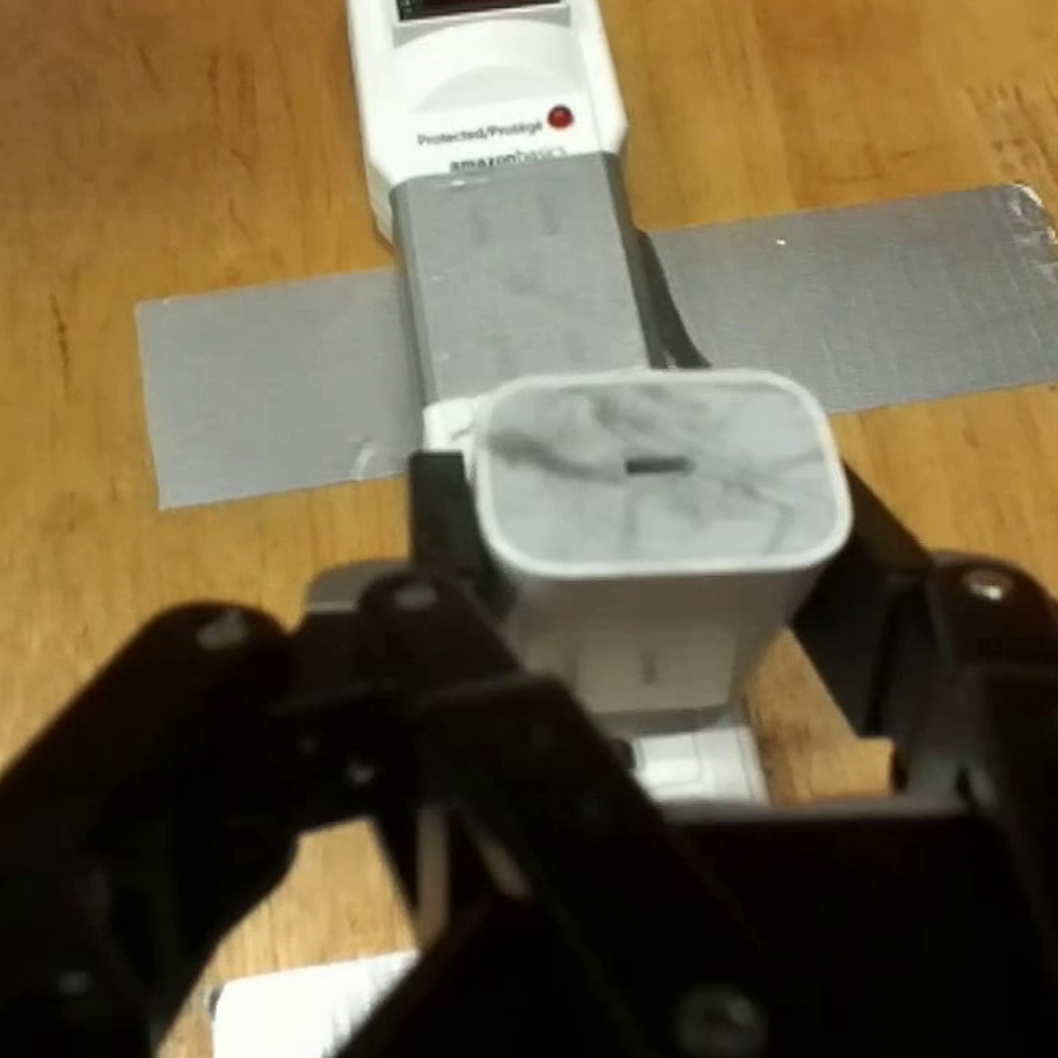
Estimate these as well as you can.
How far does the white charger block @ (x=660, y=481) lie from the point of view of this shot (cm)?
about 14.2 cm
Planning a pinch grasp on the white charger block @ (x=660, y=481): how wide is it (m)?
about 0.042 m
